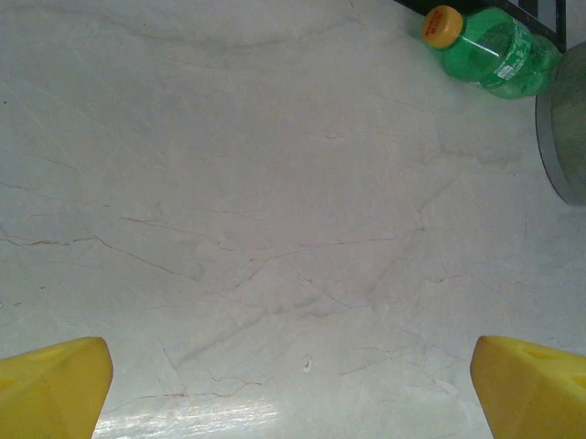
In the pointing direction, the distance still to close between the jaws and the green bottle is 26.4 centimetres.
From the viewpoint of this photo, the orange-yellow cap is 28.8 centimetres away.
Aligning the claw with the green bottle in the gripper's own frame takes 16.8 centimetres right and 7.0 centimetres up.
To grasp the orange-yellow cap, the jaws have to slide right.
In the eye-in-hand camera, the up/down gap between the gripper's aim and the orange-yellow cap is 8.8 centimetres up.
